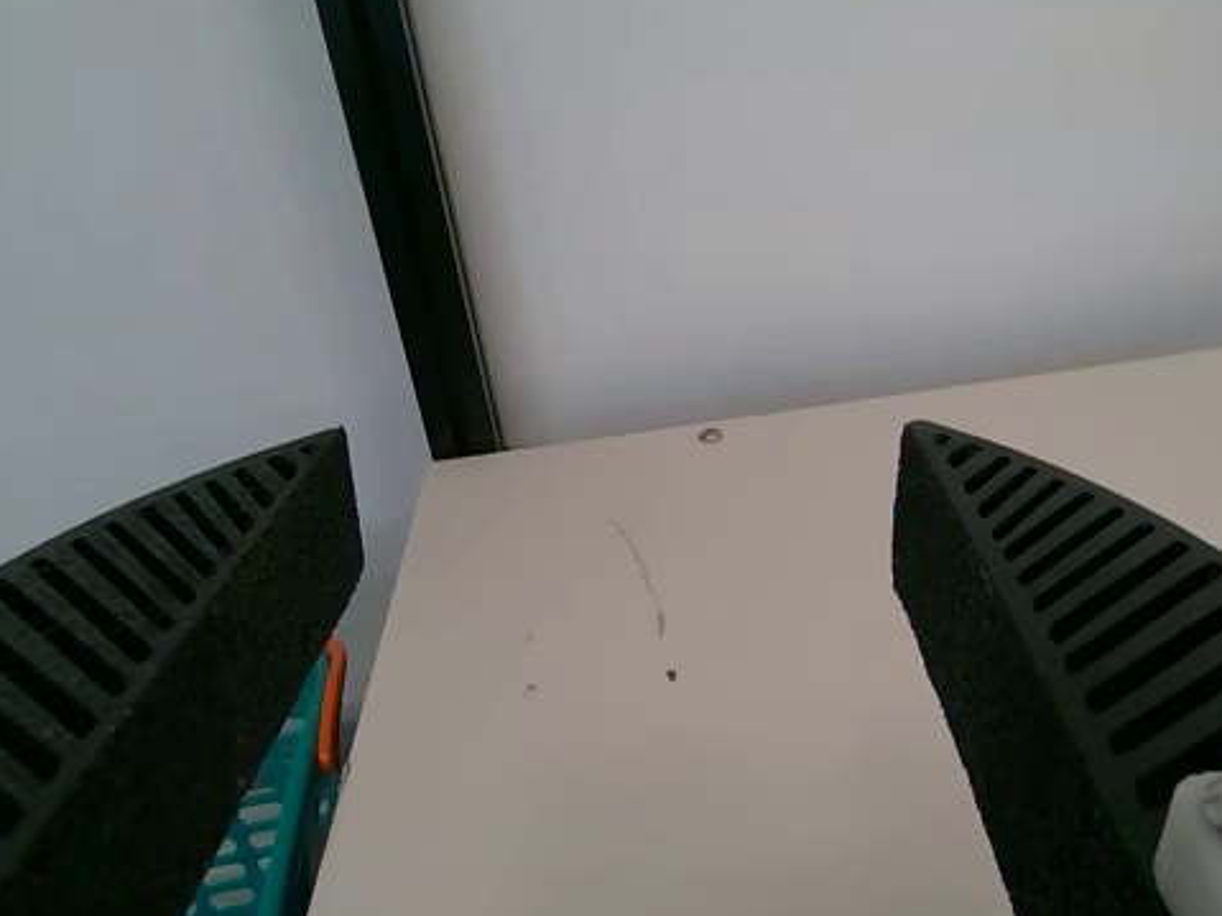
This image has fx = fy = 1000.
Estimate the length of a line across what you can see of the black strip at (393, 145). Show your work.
True span ~ 4.1 cm
Endpoints: (356, 155), (432, 136)
Apparent span = sqrt((432 - 356)**2 + (155 - 136)**2) = 78 px
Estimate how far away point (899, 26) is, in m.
0.552
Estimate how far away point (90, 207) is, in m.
0.556
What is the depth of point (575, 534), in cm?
50.3
